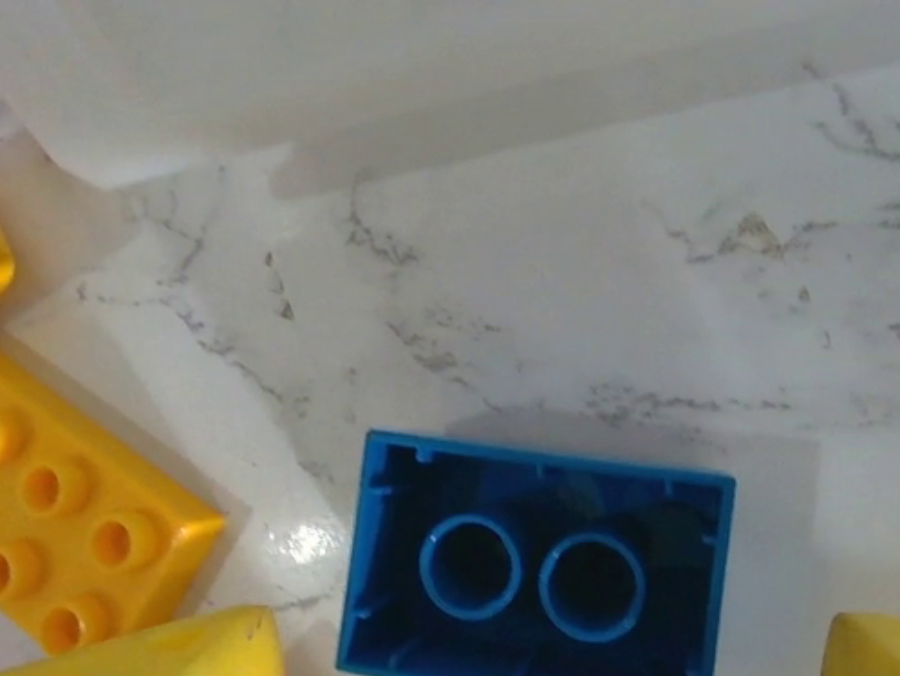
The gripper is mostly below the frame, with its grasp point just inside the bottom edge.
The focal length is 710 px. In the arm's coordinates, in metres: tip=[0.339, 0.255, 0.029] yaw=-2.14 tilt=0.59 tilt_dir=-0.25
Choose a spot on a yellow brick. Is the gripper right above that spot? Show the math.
Yellow brick: pixel (62, 541)
Going straight down, the gripper lands at: (553, 649)
Error right in the picture ≈ -0.083 m
Error up in the picture ≈ 0.012 m
Picture right, in the arm's axes = (cos(yaw), sin(yaw)) = (cos(-2.14), sin(-2.14)) = (-0.539, -0.842)
Picture up, in the arm's axes = (-sin(yaw), cos(yaw)) = (0.842, -0.539)
Move = error right * picture right + error up * picture up = -0.083 * (-0.539, -0.842) + 0.012 * (0.842, -0.539) = (0.055, 0.063) m
Target = tip + move = (0.339, 0.255) + (0.055, 0.063) = (0.394, 0.318) m
Length of the move = sqrt(0.055^2 + 0.063^2) = 0.084 m
Lined up (within 0.02 m)? 0.084 >= 0.02, so no
